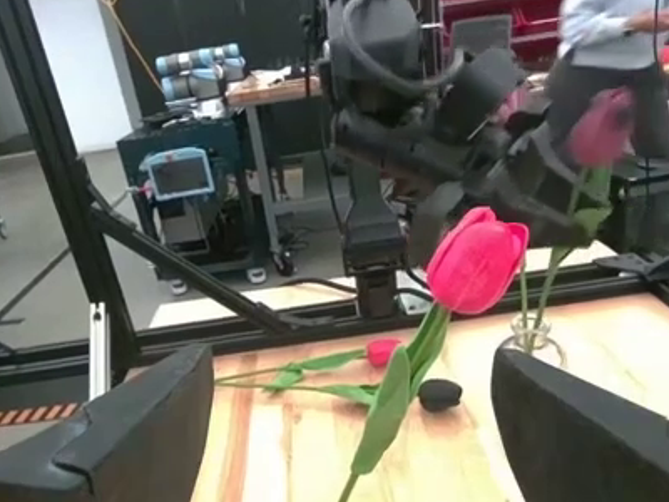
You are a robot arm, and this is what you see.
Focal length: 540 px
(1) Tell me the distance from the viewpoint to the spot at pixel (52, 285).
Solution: About 3.219 metres.
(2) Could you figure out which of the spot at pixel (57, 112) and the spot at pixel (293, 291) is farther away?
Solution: I'd go with the spot at pixel (293, 291).
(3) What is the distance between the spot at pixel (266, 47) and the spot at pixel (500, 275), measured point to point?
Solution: Around 4.589 metres.
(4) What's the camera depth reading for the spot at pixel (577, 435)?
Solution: 0.079 metres from the camera.
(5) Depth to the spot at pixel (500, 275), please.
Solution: The spot at pixel (500, 275) sits about 0.218 metres away.
